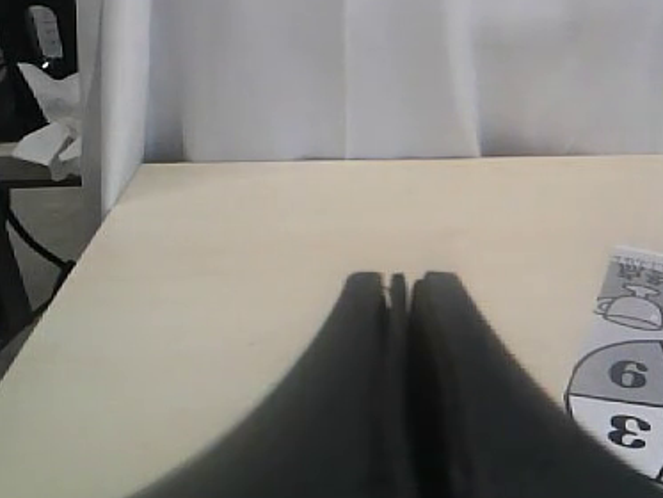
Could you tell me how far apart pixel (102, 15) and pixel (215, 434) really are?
roughly 33.9 centimeters
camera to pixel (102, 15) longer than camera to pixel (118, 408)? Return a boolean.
true
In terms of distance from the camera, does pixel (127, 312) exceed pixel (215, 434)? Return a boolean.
true
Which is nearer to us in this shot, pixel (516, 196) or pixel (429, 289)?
pixel (429, 289)
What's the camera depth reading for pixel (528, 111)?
roughly 67.8 centimeters
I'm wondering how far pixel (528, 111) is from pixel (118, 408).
roughly 38.2 centimeters
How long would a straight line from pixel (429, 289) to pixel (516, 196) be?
roughly 53.7 centimeters
